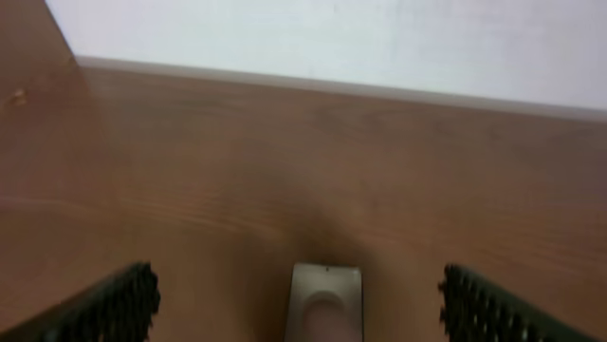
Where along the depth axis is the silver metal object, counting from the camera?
about 329 mm
